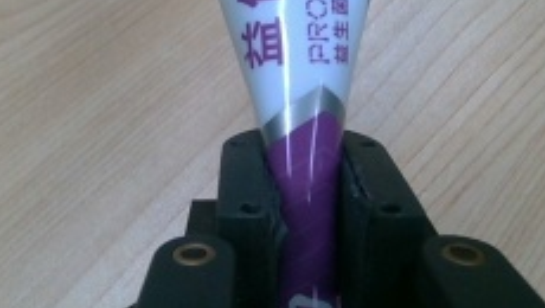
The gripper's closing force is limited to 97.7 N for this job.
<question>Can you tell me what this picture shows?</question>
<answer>A black gripper holds a purple and white tube with printed lettering above a light wood-grain surface.</answer>
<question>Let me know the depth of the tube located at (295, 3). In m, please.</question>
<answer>0.094</answer>
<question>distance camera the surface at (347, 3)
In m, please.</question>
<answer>0.096</answer>
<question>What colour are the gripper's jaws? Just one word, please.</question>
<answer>Black</answer>
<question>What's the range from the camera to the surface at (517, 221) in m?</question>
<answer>0.179</answer>
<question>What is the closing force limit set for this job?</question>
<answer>97.7 N</answer>
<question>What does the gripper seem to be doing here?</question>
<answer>Gripping a tube</answer>
